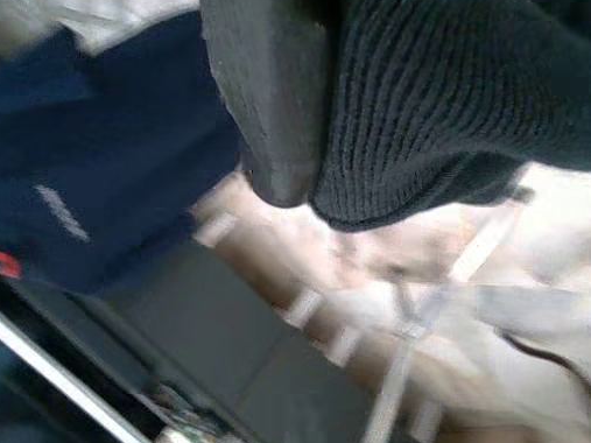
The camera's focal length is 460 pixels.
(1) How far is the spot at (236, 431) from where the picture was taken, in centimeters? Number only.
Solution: 120.6
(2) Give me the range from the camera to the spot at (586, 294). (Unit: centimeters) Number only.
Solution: 100.2
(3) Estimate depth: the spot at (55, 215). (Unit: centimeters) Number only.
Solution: 74.3
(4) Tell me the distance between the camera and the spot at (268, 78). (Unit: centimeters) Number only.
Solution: 8.0
